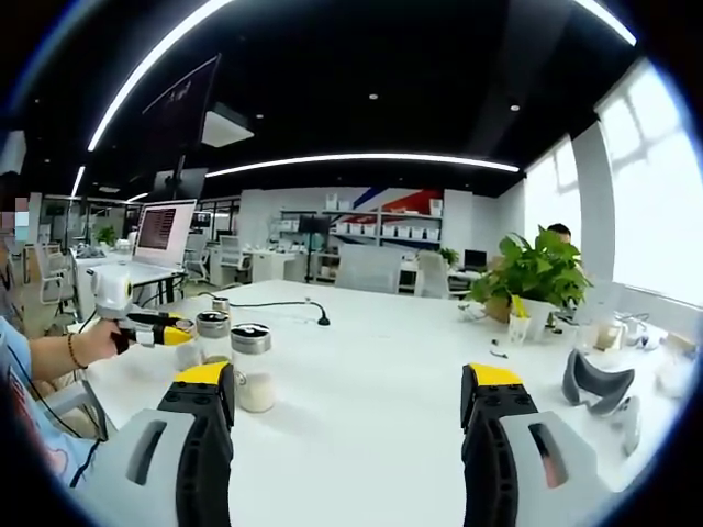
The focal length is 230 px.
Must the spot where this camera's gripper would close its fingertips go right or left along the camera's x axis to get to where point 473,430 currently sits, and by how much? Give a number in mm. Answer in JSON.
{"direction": "right", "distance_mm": 35}

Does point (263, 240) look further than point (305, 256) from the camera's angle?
Yes

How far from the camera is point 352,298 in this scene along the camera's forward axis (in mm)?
1087

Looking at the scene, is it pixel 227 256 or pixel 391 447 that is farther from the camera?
pixel 227 256

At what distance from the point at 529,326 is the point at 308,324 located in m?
0.688

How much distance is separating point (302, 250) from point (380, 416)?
15.424 feet

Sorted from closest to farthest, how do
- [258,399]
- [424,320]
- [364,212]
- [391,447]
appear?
[391,447]
[258,399]
[424,320]
[364,212]

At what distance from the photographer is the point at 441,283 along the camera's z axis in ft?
6.538

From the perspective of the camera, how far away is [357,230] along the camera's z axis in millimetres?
5338

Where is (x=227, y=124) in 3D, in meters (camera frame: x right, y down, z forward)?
(-1.638, -1.869, 2.406)

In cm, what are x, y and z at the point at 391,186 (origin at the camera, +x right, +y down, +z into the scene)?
(98.7, -179.9, 516.3)

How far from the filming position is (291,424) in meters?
0.249

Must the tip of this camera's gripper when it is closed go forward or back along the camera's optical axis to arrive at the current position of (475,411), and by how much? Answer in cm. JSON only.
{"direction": "back", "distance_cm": 6.0}

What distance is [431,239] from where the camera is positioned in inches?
193.30

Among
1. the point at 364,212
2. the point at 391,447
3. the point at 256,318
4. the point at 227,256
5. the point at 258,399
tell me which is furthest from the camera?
the point at 364,212

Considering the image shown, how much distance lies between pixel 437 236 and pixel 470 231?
2.603 feet

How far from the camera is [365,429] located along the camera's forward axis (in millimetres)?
252

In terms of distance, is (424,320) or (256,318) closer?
(256,318)

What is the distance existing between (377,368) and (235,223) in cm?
593.7

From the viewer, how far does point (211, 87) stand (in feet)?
1.505

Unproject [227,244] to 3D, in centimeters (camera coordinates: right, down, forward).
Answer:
(-210.7, -32.4, 363.2)

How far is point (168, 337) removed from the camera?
269 mm

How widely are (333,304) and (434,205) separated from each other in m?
4.659

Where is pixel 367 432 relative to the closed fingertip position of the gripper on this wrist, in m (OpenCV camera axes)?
(0.013, 0.170, 0.120)

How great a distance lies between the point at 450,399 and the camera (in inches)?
12.52

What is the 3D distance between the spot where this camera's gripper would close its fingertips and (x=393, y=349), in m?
0.443

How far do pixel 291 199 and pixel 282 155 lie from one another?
157.8 centimetres
